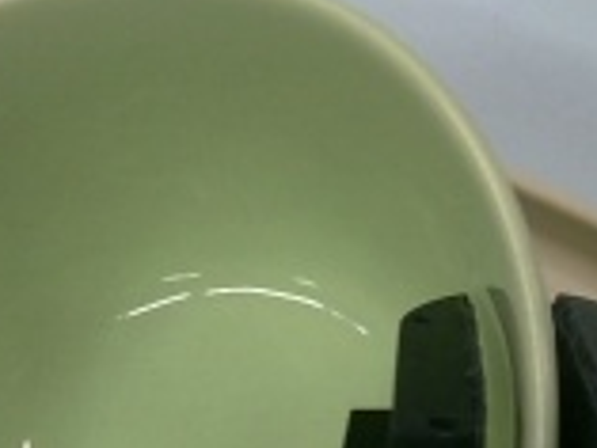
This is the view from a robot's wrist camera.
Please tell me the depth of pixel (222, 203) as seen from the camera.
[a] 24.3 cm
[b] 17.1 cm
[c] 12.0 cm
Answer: [c] 12.0 cm
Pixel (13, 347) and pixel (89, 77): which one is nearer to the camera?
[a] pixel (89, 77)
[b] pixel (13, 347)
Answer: [a] pixel (89, 77)
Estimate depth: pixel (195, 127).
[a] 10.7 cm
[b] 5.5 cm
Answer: [a] 10.7 cm
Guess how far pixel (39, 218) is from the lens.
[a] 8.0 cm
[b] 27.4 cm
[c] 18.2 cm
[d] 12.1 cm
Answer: [d] 12.1 cm
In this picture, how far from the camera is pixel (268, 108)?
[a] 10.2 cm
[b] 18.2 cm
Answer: [a] 10.2 cm
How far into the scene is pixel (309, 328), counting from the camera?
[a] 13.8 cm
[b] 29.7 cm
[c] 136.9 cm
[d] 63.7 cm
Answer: [a] 13.8 cm
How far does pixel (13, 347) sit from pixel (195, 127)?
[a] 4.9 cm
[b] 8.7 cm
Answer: [a] 4.9 cm
